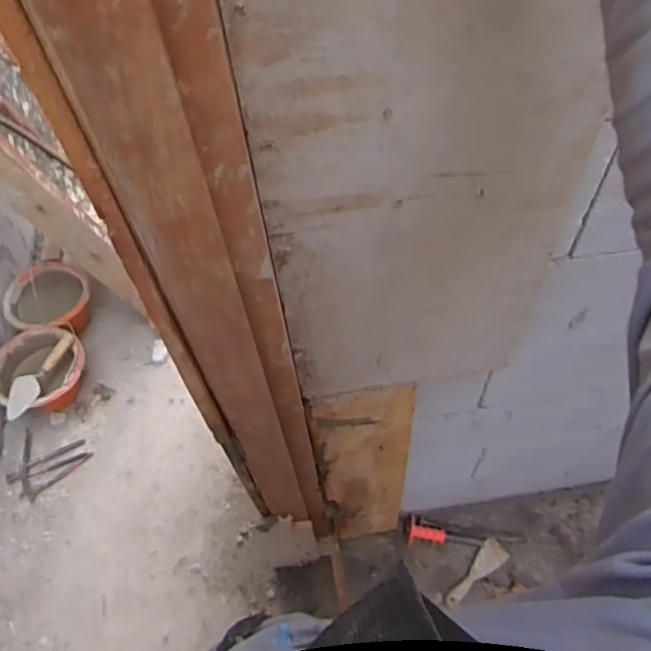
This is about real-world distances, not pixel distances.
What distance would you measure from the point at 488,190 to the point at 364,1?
0.231 m

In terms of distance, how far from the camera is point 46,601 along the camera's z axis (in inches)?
59.24

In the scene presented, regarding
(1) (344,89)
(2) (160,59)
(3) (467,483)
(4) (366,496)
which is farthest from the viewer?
(3) (467,483)

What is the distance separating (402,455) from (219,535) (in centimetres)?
71.5

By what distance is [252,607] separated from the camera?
1.474m

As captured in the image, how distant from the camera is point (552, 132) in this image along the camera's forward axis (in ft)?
1.659

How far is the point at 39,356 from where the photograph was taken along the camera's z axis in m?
1.726

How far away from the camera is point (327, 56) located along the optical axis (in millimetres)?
428

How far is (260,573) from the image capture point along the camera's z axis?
151.0cm

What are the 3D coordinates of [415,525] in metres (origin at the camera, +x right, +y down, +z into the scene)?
(0.238, 0.525, 1.547)

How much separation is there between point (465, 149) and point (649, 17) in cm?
28.3

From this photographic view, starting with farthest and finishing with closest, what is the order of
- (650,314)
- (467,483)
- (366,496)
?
(467,483) → (366,496) → (650,314)

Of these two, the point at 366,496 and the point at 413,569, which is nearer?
the point at 366,496

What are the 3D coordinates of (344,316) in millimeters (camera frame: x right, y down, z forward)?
(23, -11, 709)

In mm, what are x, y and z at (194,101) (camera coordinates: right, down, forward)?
(-92, -157, 410)

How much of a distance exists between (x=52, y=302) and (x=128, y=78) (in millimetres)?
1582

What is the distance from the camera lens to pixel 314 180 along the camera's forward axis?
0.531 m

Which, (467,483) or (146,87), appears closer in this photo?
(146,87)

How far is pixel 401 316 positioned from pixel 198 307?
25.8cm

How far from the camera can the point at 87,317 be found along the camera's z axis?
1837 mm

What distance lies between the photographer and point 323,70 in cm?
43.7

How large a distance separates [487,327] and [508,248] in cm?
15.7

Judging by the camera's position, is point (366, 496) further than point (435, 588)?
No
